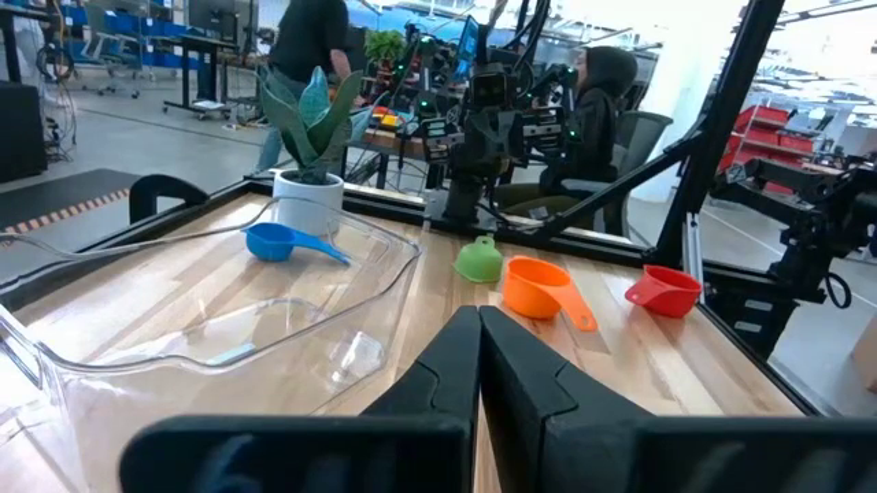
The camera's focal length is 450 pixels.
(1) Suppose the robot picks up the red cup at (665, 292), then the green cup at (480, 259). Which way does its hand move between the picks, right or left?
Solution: left
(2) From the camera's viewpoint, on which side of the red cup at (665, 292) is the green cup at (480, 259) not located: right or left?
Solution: right
